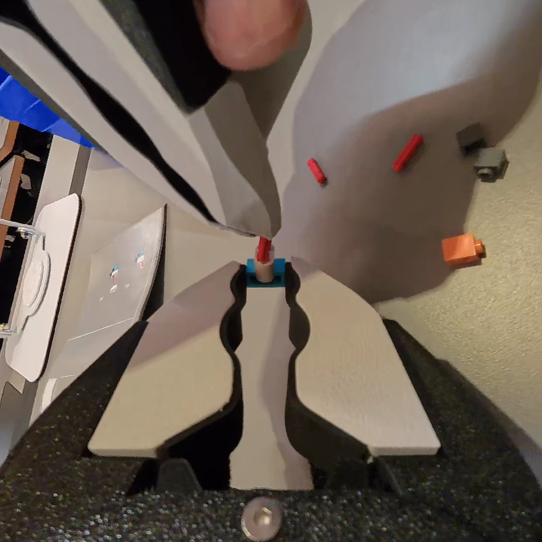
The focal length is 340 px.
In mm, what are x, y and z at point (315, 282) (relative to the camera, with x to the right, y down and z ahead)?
(14, 4, 112)

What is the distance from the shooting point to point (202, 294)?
106mm

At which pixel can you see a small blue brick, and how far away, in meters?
(282,268), 0.134 meters

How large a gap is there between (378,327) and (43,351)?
0.406 meters

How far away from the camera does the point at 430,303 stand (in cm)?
12.9

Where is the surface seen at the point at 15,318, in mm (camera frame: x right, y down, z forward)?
(-354, 68, 458)

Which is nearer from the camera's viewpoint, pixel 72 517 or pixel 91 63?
pixel 72 517

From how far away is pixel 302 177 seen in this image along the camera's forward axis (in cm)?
18.6

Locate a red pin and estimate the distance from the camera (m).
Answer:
(263, 247), 0.125 m

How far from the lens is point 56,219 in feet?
1.451

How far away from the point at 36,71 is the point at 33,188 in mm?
1968

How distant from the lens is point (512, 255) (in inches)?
4.58

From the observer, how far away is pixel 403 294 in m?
0.136

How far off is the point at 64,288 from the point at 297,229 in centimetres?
32.4

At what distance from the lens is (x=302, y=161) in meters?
0.190

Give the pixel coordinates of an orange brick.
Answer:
[462, 250]

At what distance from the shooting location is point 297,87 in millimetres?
205

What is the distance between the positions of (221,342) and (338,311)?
3.6cm
